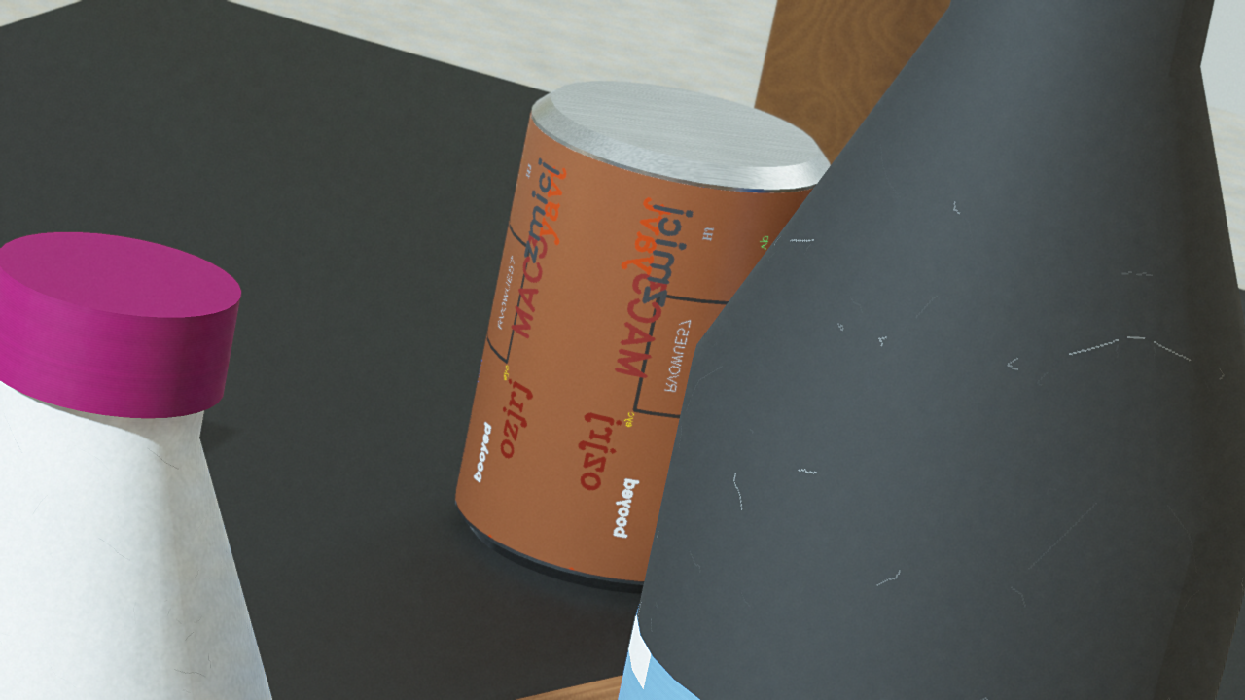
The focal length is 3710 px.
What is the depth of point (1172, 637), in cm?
45.5
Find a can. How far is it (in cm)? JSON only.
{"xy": [614, 312], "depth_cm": 87.5}
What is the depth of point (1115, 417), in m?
0.444
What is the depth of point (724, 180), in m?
0.866
